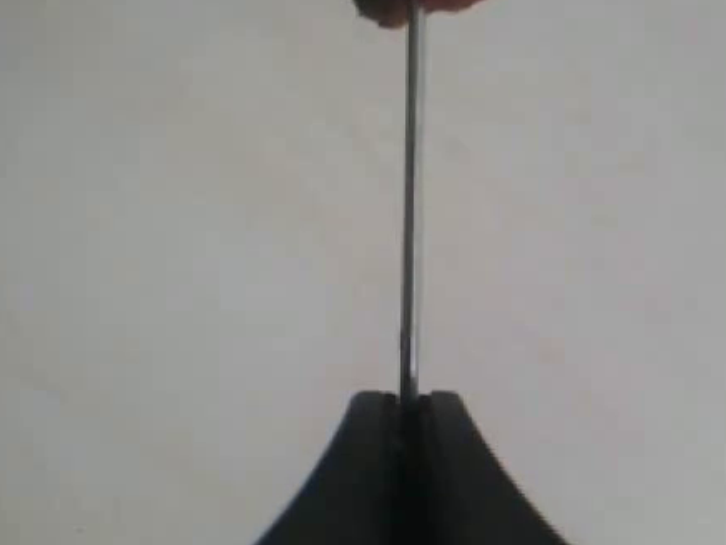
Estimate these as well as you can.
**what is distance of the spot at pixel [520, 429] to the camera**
26 cm

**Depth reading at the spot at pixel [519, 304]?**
25 cm

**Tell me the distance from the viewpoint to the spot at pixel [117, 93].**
25 cm

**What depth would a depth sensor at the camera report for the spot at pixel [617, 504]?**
26 cm

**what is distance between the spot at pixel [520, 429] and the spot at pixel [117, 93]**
16 cm

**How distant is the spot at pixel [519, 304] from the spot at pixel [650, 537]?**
8 cm

